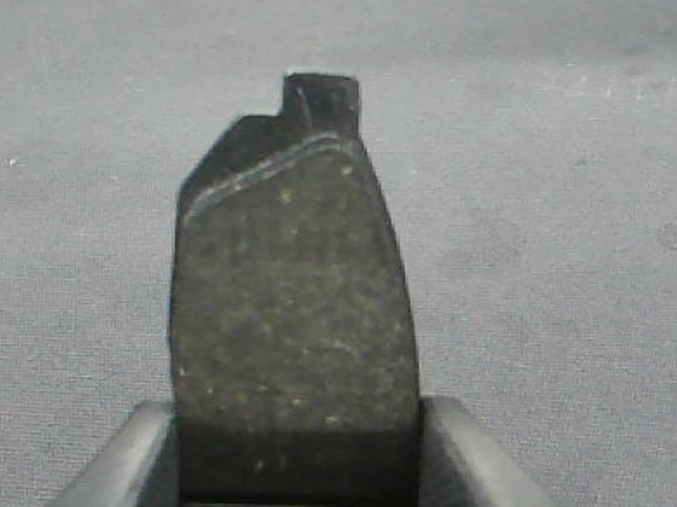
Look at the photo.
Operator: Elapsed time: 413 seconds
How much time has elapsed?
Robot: 413 seconds have elapsed.
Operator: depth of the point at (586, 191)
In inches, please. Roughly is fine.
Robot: Somewhere near 20 inches.
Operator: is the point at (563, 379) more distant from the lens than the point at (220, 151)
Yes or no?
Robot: yes
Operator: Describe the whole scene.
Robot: Two gripper jaws at the bottom of the view hold a dark, speckled piece with angled top edges and a small tab. Behind it is a plain grey surface with a fine texture and a few faint marks.
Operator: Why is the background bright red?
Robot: The background isn't red; it's grey.
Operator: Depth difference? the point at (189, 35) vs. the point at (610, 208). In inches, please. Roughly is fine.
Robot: About 8 inches.
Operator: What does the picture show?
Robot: A gripper holds a dark, flat piece that looks like a brake pad in front of a grey surface.
